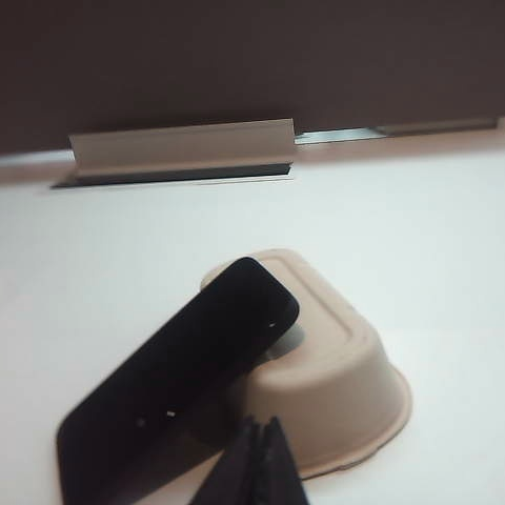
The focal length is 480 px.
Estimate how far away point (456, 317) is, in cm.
36.4
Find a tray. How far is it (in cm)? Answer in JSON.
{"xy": [335, 379], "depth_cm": 25.7}
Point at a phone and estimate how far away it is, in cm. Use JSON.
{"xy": [177, 385], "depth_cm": 26.8}
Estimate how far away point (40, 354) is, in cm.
38.4
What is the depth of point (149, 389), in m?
0.278
